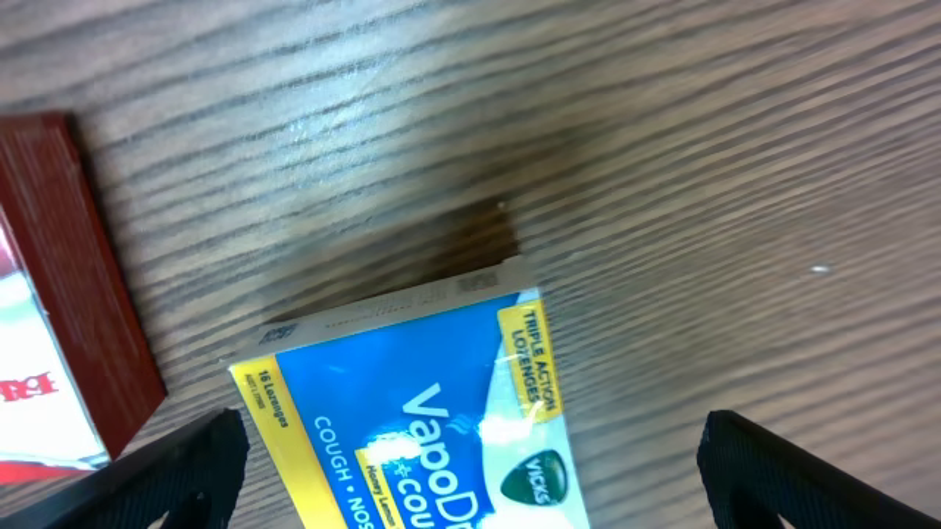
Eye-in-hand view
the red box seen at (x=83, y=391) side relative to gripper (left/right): Left.
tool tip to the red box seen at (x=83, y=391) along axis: 2.0 cm.
